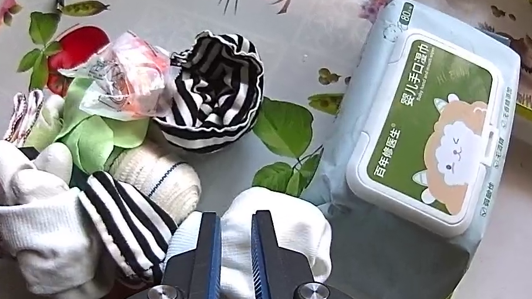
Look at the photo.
the striped black-and-white roll span across (cm): 5.4
range to the striped black-and-white roll (cm): 21.2
